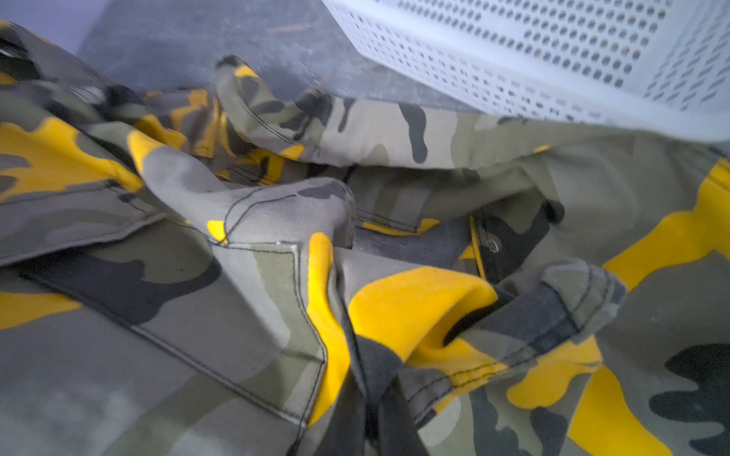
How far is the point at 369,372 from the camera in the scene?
0.074 meters

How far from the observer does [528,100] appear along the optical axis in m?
0.180

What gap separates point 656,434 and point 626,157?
166 millimetres

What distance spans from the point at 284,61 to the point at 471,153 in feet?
0.923

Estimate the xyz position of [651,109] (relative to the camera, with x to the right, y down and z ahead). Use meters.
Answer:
(0.148, -0.055, 0.134)

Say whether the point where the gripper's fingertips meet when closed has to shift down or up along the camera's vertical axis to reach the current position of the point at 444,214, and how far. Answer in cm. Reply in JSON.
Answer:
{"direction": "up", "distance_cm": 5.6}

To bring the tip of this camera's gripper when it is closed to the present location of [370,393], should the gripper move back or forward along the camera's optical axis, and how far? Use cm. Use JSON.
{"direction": "back", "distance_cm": 2.3}

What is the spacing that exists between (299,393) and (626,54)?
1.260 feet

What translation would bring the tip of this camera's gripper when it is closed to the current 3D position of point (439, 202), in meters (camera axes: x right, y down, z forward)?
(0.067, -0.066, 0.142)

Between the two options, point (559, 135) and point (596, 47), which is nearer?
point (559, 135)

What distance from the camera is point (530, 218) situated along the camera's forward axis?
21.2cm

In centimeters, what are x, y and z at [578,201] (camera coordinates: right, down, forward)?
(14.7, -1.2, 17.9)

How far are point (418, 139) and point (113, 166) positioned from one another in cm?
24.4

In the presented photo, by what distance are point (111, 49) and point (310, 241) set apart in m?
0.621

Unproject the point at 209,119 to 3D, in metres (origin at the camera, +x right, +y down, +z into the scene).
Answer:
(-0.188, -0.112, 0.303)

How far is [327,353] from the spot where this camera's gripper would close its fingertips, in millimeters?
30

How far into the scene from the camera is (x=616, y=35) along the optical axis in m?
0.247

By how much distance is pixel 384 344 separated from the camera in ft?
0.261

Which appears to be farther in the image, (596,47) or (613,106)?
(596,47)

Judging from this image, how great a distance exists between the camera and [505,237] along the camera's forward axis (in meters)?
0.220

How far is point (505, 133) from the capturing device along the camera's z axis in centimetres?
20.3

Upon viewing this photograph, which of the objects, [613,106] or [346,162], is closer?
[613,106]

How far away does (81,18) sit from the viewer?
49.9 cm

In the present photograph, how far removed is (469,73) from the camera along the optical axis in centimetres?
19.4

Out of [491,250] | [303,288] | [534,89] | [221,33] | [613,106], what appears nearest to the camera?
[303,288]

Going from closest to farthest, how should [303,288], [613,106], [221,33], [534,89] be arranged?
[303,288] < [613,106] < [534,89] < [221,33]

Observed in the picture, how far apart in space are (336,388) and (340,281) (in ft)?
0.166
